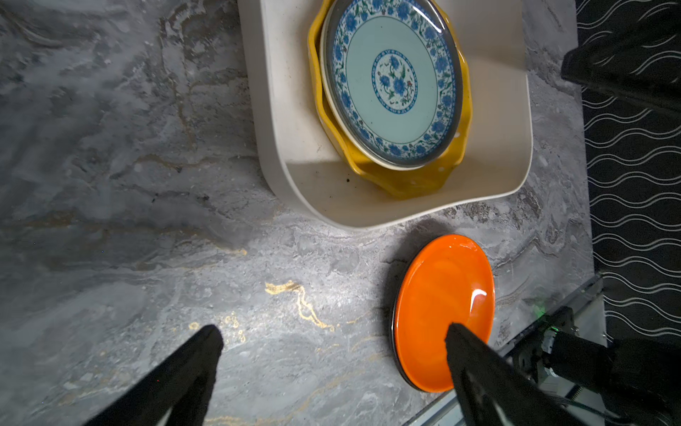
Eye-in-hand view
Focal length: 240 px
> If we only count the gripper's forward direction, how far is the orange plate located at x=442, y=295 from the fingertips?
13.4 centimetres
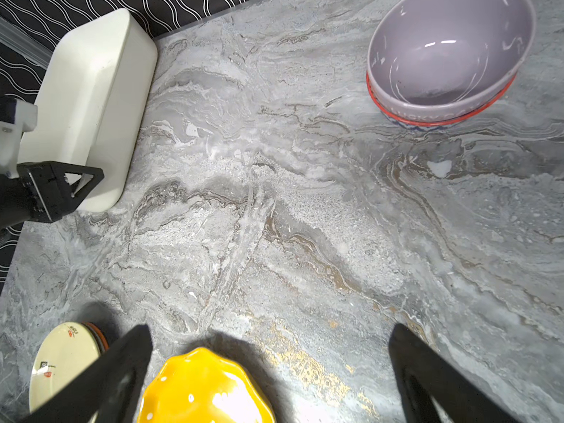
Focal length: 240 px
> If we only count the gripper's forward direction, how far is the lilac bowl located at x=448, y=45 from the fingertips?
21.4 centimetres
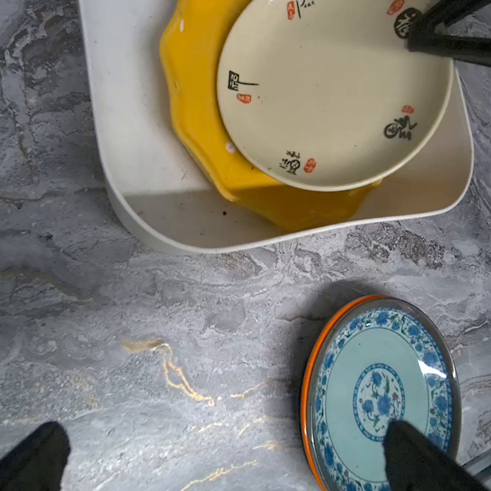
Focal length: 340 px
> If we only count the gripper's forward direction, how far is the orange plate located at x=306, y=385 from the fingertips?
10.5 centimetres
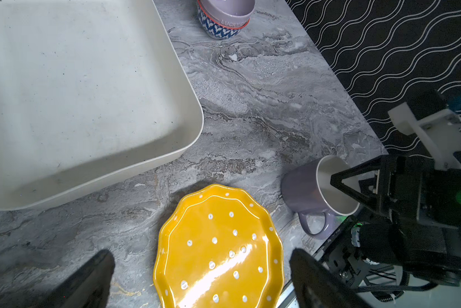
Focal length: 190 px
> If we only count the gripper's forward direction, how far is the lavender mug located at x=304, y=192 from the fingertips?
18.1 centimetres
